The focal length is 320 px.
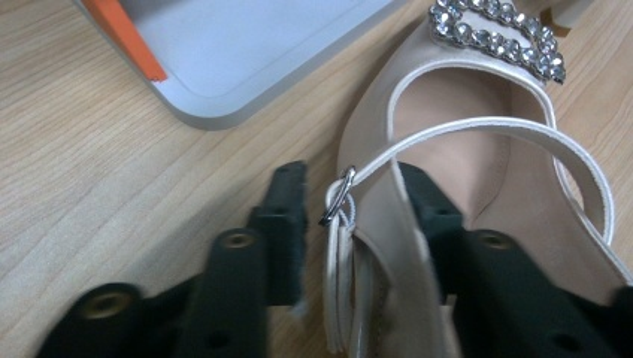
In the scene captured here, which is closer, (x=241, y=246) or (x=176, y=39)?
(x=241, y=246)

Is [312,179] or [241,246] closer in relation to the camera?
[241,246]

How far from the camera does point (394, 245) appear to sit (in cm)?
7.8

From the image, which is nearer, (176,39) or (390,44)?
(176,39)

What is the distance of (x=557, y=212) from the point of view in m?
0.109

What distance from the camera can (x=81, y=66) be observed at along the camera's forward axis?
0.459 ft

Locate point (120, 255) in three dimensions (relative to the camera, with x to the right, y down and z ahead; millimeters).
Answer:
(-74, 29, 122)

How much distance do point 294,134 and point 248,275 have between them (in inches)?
3.67

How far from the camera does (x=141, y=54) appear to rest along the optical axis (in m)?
0.123

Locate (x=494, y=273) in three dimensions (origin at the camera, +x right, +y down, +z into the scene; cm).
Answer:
(3.4, 1.8, 6.0)

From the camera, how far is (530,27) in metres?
0.123

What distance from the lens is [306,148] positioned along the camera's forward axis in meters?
0.147

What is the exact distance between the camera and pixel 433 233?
7.4 cm

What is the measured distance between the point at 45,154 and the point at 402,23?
0.179 meters

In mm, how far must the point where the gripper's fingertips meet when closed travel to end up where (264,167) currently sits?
45

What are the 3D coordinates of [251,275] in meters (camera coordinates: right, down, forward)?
(-0.012, 0.019, 0.063)

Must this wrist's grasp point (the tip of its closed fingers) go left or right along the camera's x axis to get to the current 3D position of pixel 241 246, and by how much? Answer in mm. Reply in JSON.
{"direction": "left", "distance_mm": 27}

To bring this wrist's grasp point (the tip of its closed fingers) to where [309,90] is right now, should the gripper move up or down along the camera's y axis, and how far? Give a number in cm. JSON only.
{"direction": "up", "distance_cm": 4.9}

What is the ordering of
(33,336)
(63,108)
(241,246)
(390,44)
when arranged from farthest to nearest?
(390,44), (63,108), (33,336), (241,246)

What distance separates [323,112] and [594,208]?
0.108 m

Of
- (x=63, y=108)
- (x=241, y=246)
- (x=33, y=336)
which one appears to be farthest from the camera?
(x=63, y=108)

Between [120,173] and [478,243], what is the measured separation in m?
0.130

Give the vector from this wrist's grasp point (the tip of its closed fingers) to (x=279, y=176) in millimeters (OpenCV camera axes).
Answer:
(-21, -7, -15)

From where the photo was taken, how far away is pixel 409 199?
82 mm

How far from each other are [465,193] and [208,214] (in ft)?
0.365

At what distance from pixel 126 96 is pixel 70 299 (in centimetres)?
8.3

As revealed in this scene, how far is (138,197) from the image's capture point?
0.129 metres
